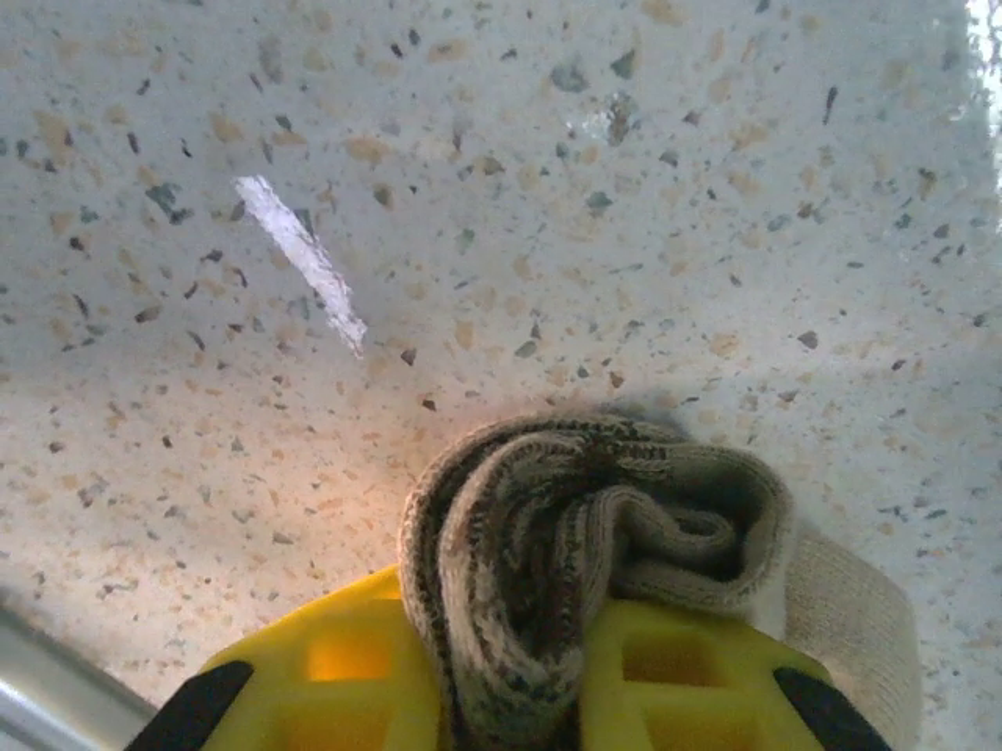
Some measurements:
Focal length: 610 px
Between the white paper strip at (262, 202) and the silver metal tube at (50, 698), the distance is 0.13 meters.
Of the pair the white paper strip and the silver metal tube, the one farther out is the silver metal tube.
